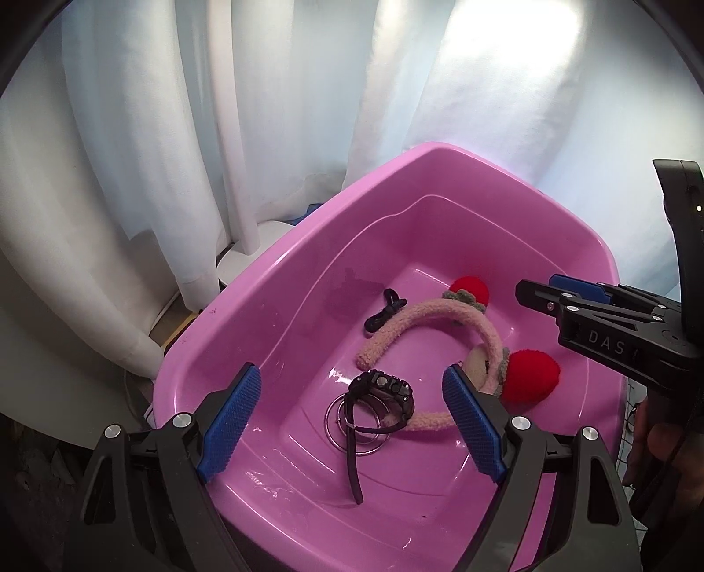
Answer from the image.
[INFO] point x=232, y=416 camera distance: 0.082 m
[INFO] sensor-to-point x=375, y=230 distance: 0.239 m
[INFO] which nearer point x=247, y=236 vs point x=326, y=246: point x=326, y=246
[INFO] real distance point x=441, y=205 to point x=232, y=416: 0.308 m
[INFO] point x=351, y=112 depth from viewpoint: 0.315 m
